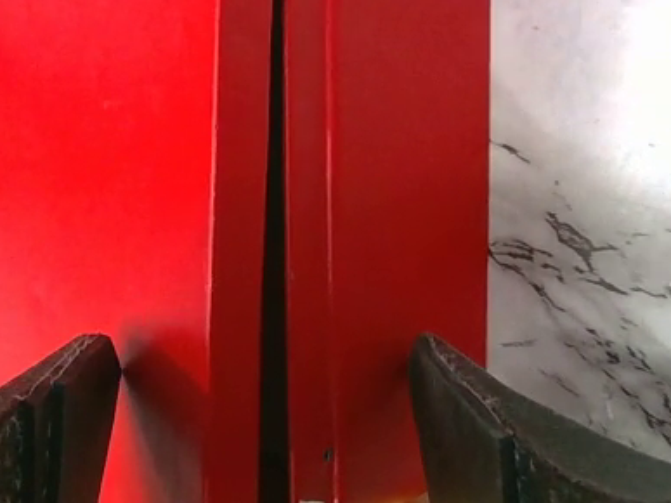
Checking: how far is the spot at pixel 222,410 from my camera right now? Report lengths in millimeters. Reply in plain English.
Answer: About 123 mm.
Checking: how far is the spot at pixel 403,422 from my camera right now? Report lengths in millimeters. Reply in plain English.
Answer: About 156 mm.
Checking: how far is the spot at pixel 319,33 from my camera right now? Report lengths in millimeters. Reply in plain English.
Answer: About 134 mm.
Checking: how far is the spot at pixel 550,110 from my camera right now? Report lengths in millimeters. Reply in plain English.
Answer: About 161 mm.
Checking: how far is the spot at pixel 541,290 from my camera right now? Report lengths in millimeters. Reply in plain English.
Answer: About 165 mm.
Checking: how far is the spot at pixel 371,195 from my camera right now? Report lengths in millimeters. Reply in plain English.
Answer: About 146 mm.
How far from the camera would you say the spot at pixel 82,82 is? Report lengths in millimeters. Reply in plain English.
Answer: Estimated at 161 mm.
